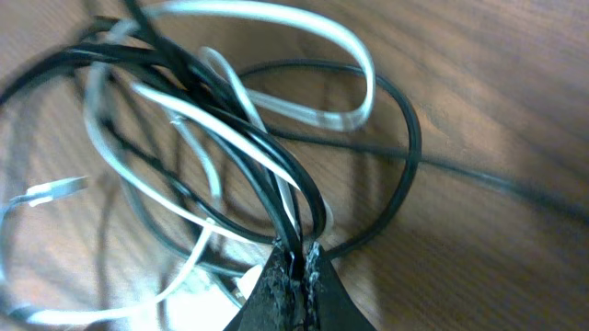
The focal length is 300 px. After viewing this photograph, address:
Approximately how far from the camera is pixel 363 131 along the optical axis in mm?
160

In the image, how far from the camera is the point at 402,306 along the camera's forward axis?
0.427ft

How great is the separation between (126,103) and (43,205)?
0.086 metres

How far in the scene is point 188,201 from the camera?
0.171 metres

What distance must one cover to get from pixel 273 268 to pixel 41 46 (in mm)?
300

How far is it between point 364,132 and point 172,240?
0.121 m

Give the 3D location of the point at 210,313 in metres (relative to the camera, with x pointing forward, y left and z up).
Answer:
(0.149, 0.041, -0.075)

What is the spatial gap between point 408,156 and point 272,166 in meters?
0.089

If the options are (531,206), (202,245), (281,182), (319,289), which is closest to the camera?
(319,289)

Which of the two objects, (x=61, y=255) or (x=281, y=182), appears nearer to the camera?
(x=281, y=182)

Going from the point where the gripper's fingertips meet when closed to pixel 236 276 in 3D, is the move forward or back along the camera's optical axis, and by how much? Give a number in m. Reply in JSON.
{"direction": "forward", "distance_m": 0.056}

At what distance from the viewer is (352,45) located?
177 millimetres

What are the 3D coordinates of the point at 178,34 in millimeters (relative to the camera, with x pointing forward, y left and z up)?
(216, 83, 94)

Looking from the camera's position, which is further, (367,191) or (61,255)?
(61,255)

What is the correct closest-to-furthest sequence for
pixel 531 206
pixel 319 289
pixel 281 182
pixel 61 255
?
pixel 319 289 < pixel 281 182 < pixel 531 206 < pixel 61 255

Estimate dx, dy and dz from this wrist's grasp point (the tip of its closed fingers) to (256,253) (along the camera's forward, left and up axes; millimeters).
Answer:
(58, 18, -11)

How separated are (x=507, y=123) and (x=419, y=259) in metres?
0.079

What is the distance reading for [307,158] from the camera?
16.2 cm

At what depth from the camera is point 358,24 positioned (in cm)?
18.2

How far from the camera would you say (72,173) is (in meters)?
0.199

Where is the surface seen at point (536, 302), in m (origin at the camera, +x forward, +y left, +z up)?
(0.120, -0.099, -0.056)

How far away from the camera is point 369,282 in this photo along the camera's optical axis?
5.37 inches

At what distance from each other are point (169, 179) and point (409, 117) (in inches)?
5.50

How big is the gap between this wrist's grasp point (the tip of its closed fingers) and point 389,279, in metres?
0.062

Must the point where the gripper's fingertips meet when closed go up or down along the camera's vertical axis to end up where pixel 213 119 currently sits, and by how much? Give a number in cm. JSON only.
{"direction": "up", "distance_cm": 4.8}

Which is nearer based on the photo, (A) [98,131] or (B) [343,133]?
(B) [343,133]

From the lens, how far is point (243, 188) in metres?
0.166
